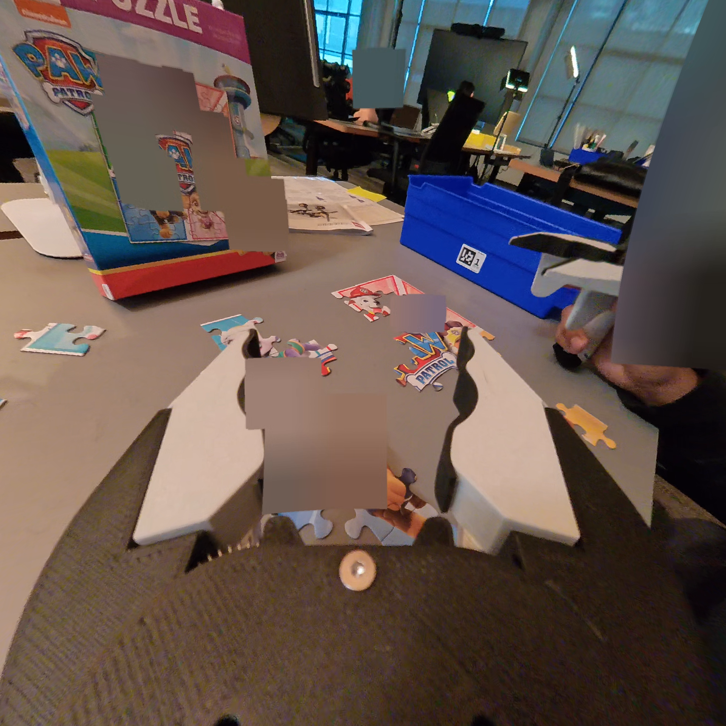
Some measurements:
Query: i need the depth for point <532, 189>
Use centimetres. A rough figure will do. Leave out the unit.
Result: 165
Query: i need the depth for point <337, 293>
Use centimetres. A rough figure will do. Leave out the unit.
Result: 37
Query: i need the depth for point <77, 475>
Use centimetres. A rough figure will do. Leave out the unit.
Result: 16
